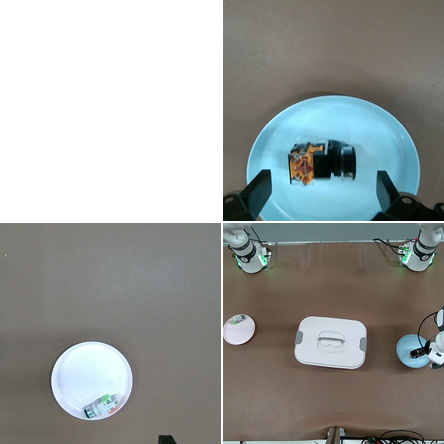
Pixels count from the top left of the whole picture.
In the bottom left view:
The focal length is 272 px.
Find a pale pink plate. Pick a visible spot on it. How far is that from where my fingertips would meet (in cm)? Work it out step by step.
Where the fingertips would meet: at (78, 441), depth ≈ 16.4 cm
Pale pink plate: at (80, 370), depth ≈ 62.7 cm
Ahead = object depth − fingertip depth = 62.7 − 16.4 = 46.3 cm
Right of the fingertips ≈ -2.6 cm
Down from the fingertips ≈ 0.5 cm
Distance = √(ahead² + right² + down²) = √(46.3² + (-2.6)² + 0.5²) = 46.4 cm
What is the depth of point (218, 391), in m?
0.645
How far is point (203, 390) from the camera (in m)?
0.644
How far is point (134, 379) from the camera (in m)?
0.636
